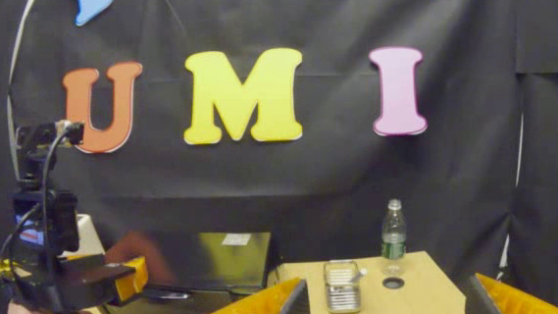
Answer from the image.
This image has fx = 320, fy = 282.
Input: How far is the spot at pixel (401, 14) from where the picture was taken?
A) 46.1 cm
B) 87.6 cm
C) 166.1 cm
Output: B)
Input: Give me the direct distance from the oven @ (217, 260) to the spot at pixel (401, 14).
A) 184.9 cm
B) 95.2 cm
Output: B)
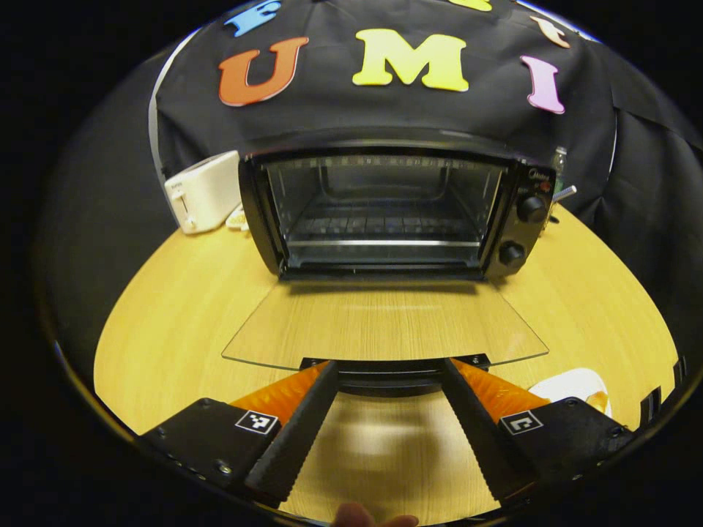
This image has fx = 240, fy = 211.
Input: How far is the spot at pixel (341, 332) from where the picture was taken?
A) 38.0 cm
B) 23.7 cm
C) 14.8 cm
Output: B)
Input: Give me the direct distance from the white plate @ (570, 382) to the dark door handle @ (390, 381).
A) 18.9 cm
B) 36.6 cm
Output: A)
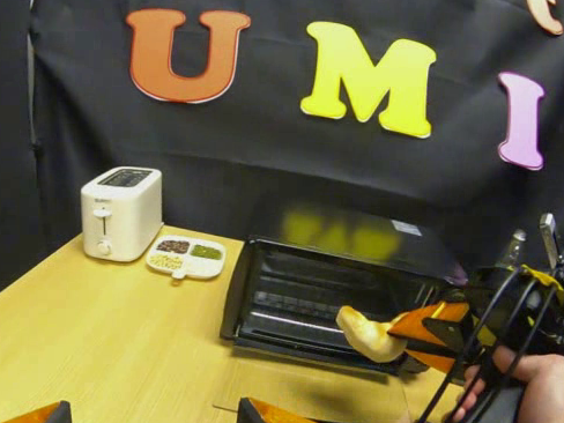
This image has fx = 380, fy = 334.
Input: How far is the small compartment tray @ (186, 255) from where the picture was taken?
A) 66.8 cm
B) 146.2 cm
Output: A)
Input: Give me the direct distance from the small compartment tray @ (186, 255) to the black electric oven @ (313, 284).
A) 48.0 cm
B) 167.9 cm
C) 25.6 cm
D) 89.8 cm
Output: C)
